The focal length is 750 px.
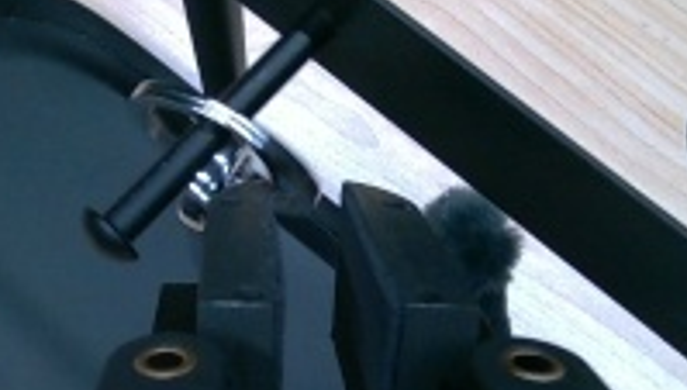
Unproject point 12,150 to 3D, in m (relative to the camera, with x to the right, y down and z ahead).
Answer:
(-0.127, -0.017, 0.273)

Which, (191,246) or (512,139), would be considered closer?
(512,139)

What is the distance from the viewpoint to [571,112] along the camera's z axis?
30.8cm

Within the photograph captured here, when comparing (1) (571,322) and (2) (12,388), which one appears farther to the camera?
(1) (571,322)

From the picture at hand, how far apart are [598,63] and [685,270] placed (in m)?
0.239

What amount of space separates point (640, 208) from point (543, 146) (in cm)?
1.2

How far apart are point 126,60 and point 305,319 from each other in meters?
0.120

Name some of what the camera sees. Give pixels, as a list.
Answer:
- grey pom (471,250)

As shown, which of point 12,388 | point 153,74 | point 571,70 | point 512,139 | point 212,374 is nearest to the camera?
point 212,374

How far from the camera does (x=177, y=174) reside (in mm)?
88

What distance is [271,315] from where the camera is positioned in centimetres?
7.7

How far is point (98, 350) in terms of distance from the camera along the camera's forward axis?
0.257m

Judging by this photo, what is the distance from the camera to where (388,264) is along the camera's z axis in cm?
8.7

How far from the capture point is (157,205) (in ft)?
0.270

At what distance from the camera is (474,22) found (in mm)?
314

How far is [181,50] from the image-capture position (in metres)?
0.295

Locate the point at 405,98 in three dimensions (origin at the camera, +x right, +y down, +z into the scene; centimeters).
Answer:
(0.8, -1.3, 10.2)

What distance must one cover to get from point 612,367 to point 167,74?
0.191 m
